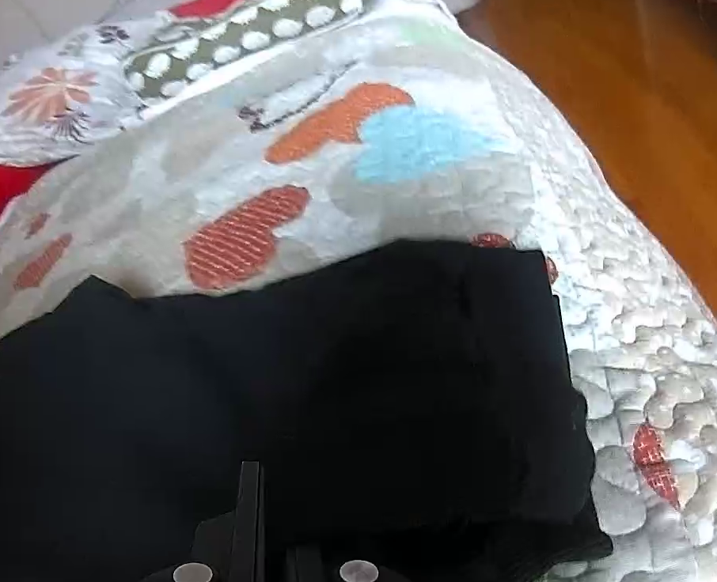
Checking: how far is the point at column 107, row 82 from my camera right now? Reply in plain English. -> It's about 74.7 centimetres away.
Tell me the distance from the viewpoint to the pants @ column 257, row 394. Reply in plain English. -> That's 19.0 centimetres.
Judging from the image, how far is the point at column 39, row 470 from the pants @ column 257, row 394? Reply in plain English. -> About 12.7 centimetres.
Report the depth value at the point at column 39, row 470. Reply in plain English. -> The point at column 39, row 470 sits about 19.5 centimetres away.
I want to know how far the point at column 268, row 153 is from the camera. Reply in plain English. -> The depth is 35.9 centimetres.
Is the point at column 436, row 126 more in the foreground than the point at column 120, row 347? (yes/no) -> No
